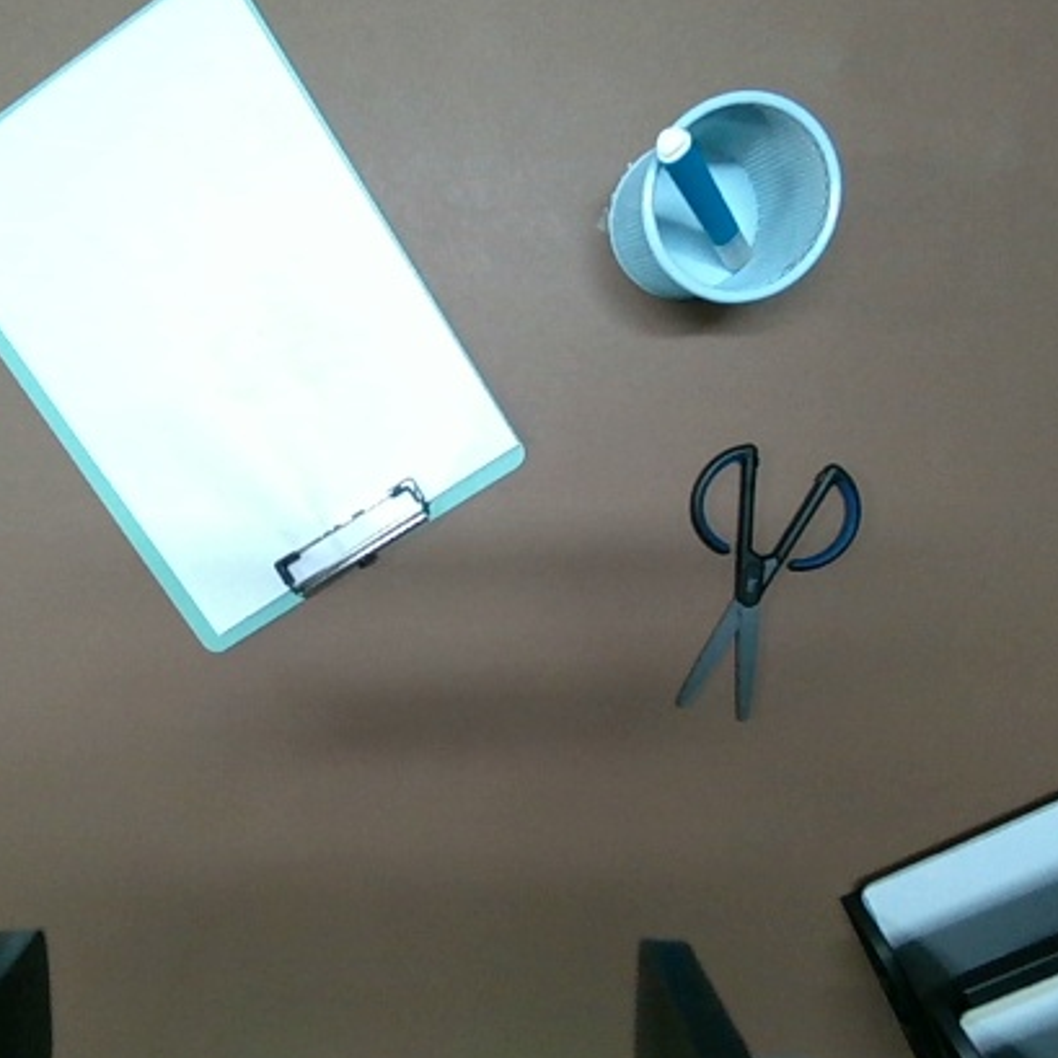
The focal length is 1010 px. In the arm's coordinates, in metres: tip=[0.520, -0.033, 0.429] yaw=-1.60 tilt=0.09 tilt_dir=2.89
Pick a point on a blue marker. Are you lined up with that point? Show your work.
Blue marker: at (679, 153)
Spot straight below the gripper: (406, 550)
Gap right in the picture ~ 0.123 m
Gap up in the picture ~ 0.191 m
Picture right, in the arm's axes = (cos(yaw), sin(yaw)) = (cos(-1.60), sin(-1.60)) = (-0.029, -1.000)
Picture up, in the arm's axes = (-sin(yaw), cos(yaw)) = (1.000, -0.029)
Move = gap right * picture right + gap up * picture up = 0.123 * (-0.029, -1.000) + 0.191 * (1.000, -0.029) = (0.187, -0.129) m
Target = tip + move = (0.520, -0.033) + (0.187, -0.129) = (0.707, -0.162) m
Distance to move = sqrt(0.187**2 + (-0.129)**2) = 0.227 m
Lined up (within 0.02 m)? 0.227 >= 0.02, so no
